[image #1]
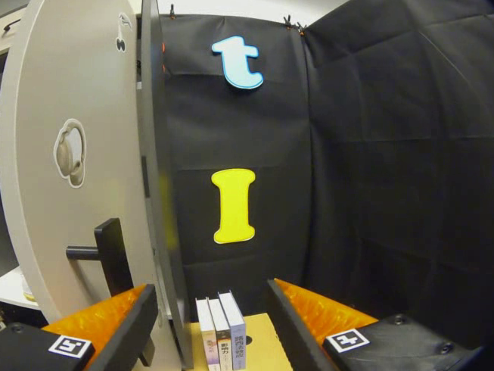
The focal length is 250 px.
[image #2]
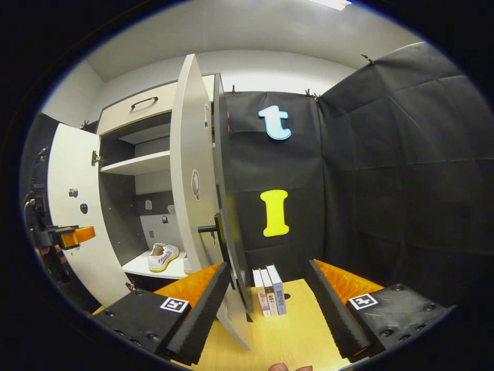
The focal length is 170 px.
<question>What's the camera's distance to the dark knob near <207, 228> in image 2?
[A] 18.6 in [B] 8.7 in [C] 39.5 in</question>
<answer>B</answer>
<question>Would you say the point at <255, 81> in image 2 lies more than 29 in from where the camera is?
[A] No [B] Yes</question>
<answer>B</answer>
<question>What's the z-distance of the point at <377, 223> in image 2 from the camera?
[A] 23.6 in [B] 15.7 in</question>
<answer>A</answer>
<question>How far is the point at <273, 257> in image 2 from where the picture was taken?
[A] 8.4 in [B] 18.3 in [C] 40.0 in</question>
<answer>C</answer>
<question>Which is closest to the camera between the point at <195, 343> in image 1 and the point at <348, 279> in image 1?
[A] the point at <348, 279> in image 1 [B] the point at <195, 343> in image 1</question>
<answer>B</answer>
